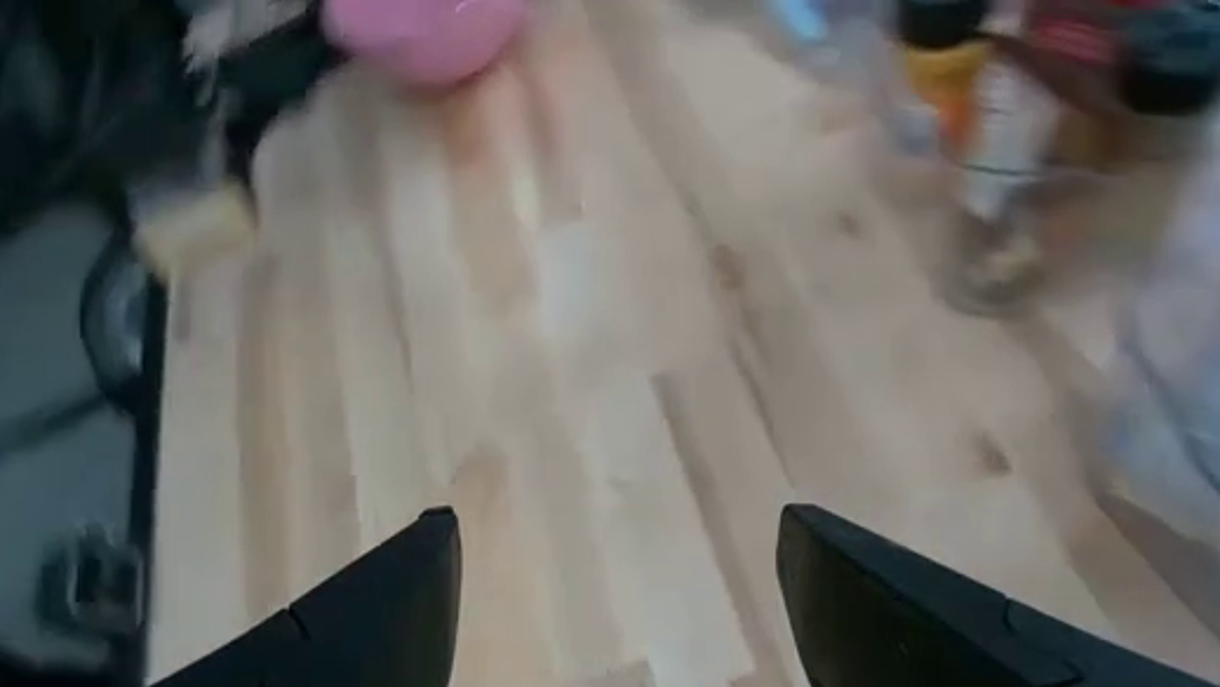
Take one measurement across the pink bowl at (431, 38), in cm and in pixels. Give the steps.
Real size ≈ 11.8 cm
Opposite edges: (337, 43), (506, 43)
Apparent size = 506 − 337 = 169 px
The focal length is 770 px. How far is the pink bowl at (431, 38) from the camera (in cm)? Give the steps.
Distance = focal length × real size ÷ apparent size = 770 × 11.8 ÷ 169 = 53.8 cm
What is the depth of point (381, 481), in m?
0.431
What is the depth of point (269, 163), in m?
0.611
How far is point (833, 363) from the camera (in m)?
0.373
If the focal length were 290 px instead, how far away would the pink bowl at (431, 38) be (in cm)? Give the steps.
Distance = focal length × real size ÷ apparent size = 290 × 11.8 ÷ 169 = 20.2 cm
